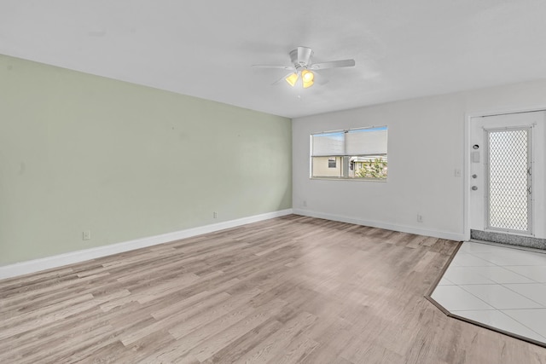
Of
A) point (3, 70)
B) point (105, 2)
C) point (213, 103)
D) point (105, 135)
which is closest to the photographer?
point (105, 2)

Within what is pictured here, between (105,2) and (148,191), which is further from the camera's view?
(148,191)

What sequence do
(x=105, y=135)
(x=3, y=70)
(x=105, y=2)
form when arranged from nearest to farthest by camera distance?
(x=105, y=2) < (x=3, y=70) < (x=105, y=135)

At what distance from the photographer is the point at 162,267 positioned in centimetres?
325

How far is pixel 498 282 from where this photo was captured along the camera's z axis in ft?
9.17

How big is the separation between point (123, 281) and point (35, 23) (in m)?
2.63

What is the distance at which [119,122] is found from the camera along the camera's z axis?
380cm

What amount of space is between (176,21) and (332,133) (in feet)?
14.6

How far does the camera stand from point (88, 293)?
2.59 metres

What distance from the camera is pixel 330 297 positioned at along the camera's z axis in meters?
2.49

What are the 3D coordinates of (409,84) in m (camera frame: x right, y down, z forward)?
(2.10, -1.50, 3.95)

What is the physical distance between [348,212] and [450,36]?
3905 millimetres

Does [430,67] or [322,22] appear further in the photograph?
[430,67]

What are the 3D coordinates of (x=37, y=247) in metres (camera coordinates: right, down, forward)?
(-2.89, 0.81, 3.15)

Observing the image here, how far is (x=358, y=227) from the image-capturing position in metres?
5.35

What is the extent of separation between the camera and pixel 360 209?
5.57 meters

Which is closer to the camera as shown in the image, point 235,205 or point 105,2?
point 105,2

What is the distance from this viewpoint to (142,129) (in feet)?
13.2

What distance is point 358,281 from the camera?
9.32 ft

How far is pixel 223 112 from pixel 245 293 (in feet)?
12.1

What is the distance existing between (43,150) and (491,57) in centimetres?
549

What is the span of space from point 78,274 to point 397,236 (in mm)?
4856

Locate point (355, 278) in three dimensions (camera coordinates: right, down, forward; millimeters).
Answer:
(942, 1103, 2930)
